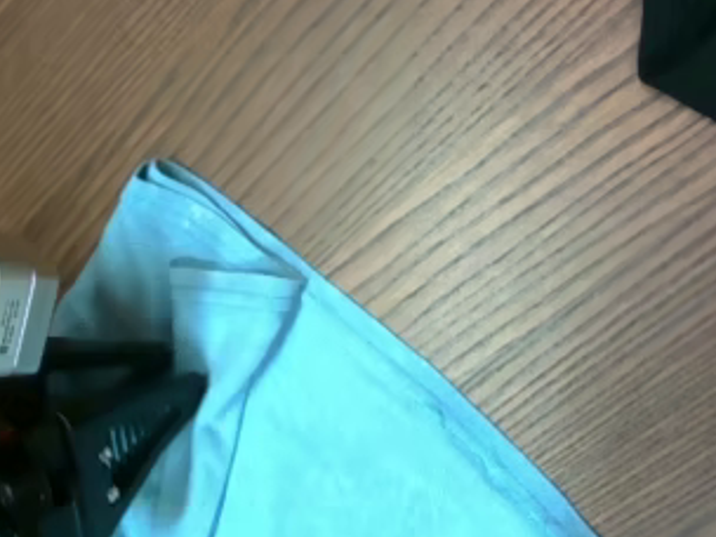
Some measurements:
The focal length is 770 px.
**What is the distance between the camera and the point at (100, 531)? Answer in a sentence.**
I'd estimate 0.286 m.

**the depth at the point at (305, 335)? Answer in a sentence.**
It's roughly 0.332 m from the lens.

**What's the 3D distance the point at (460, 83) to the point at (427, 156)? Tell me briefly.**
Around 0.031 m.

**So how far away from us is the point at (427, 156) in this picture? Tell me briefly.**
Close to 0.319 m.

